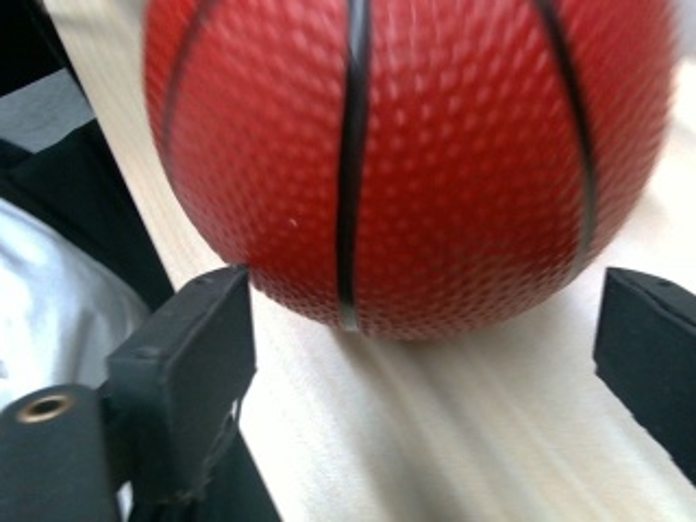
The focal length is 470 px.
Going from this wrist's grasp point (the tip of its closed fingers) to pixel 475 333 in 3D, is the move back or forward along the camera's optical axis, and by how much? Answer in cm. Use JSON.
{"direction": "forward", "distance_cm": 4.3}

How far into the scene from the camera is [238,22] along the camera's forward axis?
0.087 meters

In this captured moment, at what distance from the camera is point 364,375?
156mm

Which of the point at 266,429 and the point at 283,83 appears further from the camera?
the point at 266,429

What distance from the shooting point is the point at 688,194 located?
6.39 inches

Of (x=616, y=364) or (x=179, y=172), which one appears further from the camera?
(x=179, y=172)

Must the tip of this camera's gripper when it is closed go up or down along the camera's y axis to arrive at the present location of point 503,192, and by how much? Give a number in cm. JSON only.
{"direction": "up", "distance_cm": 2.0}

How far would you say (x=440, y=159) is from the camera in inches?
3.34

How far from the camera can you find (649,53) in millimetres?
87

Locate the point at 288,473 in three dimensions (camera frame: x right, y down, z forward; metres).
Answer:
(-0.018, 0.065, 0.147)

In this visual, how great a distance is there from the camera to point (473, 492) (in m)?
0.132

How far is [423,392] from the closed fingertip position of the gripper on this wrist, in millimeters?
53

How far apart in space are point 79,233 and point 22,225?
0.114 ft

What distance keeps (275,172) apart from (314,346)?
85 millimetres

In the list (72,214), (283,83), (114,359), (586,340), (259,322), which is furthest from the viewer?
(72,214)

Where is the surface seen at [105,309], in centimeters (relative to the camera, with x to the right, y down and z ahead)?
(-12.4, 2.5, 25.3)

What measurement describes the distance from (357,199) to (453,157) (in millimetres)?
20

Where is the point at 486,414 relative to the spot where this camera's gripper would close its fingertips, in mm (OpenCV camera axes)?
(25, 40, 30)

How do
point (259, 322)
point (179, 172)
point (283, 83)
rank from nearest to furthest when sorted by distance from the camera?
point (283, 83) < point (179, 172) < point (259, 322)

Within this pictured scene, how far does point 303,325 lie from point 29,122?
153.6 centimetres

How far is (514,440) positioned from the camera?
13.6 cm

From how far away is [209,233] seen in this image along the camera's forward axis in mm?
102

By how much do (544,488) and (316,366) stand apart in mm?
79

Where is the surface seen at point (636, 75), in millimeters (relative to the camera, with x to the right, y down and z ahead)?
(56, -36, 87)

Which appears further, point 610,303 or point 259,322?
point 259,322

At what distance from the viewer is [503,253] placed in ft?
0.315

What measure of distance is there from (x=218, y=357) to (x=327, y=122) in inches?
1.78
